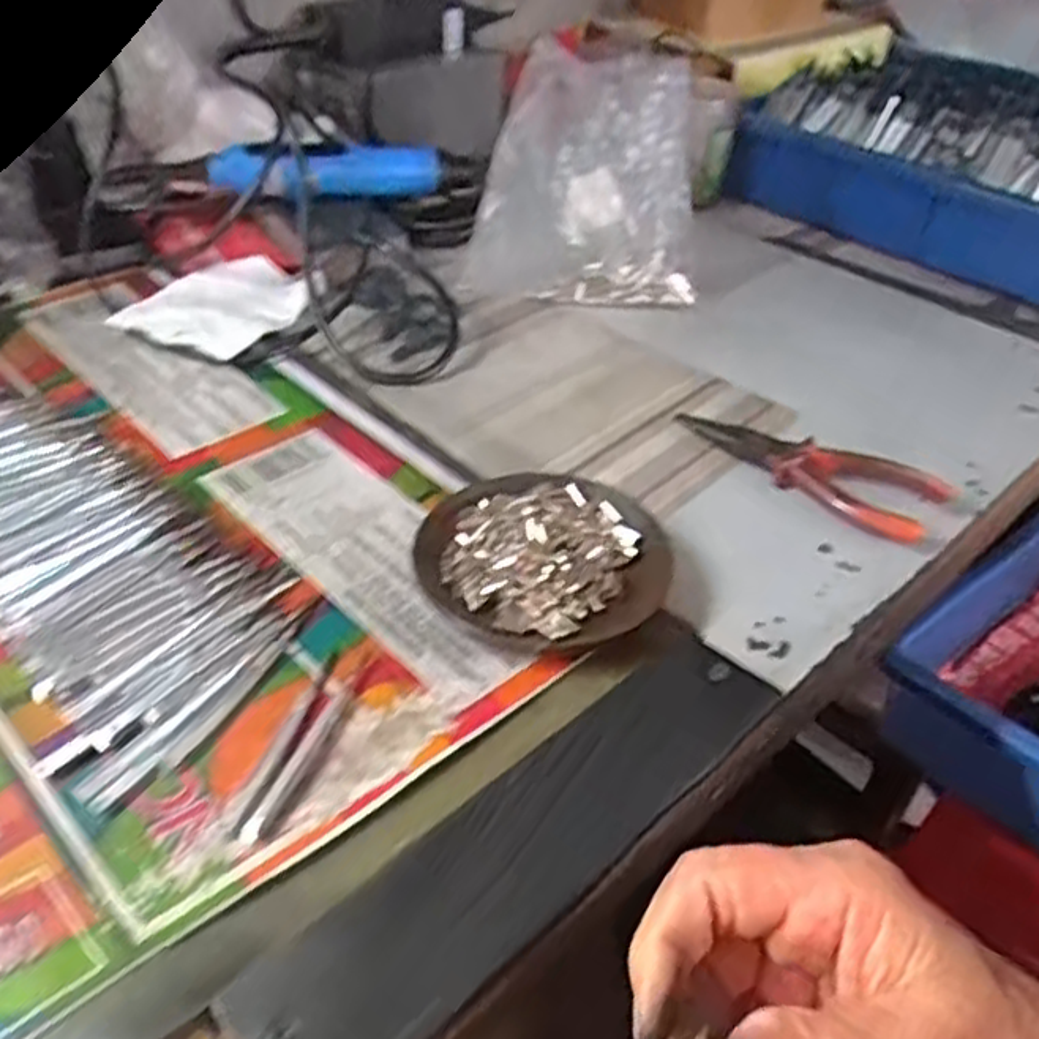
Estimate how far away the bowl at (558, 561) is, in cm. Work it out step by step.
Edge pixels: (411, 561), (673, 561)
True size across the line of sight ≈ 12.0 cm
Size in the image = 673 − 411 = 262 px
Focal length ≈ 950 px
Depth = focal length × true size ÷ size in the image = 950 × 12.0 ÷ 262 = 43.5 cm
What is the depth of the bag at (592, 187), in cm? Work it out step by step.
Edge pixels: (554, 39), (555, 300)
True size across the line of sight ≈ 18.7 cm
Size in the image = √((555 − 554)² + (300 − 39)²) = 261 px
Depth = focal length × true size ÷ size in the image = 950 × 18.7 ÷ 261 = 68.1 cm
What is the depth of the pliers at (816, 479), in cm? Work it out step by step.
Edge pixels: (684, 426), (917, 520)
True size across the line of sight ≈ 13.7 cm
Size in the image = √((917 − 684)² + (520 − 426)²) = 251 px
Depth = focal length × true size ÷ size in the image = 950 × 13.7 ÷ 251 = 51.9 cm
